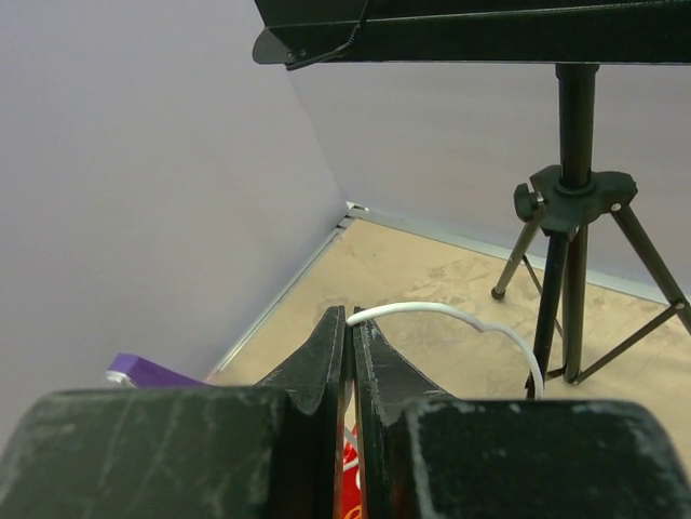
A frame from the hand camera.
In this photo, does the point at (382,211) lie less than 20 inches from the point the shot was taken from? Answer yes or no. No.
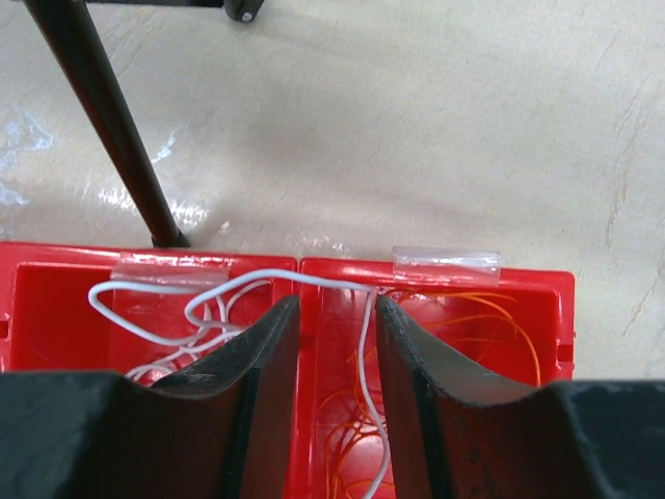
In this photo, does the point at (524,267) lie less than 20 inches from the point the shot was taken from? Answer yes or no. Yes.
